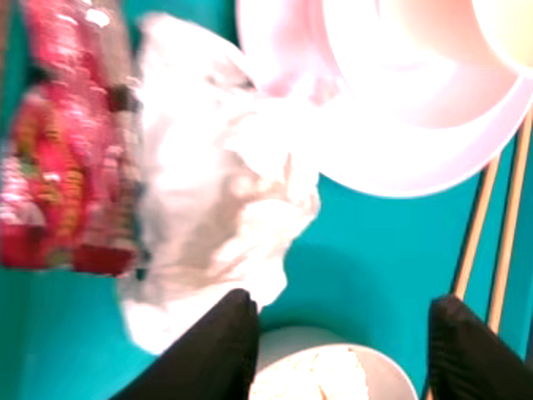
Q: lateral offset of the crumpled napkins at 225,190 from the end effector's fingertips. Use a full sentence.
To be in line with the crumpled napkins at 225,190, the fingertips should slide 4.8 centimetres to the left.
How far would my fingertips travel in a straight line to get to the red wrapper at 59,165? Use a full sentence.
The Euclidean distance from the gripper fingertips to the red wrapper at 59,165 is 14.9 centimetres.
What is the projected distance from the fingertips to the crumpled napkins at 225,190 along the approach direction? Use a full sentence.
Only counting the approach direction, the crumpled napkins at 225,190 are forward of the fingertip plane by 10.7 centimetres.
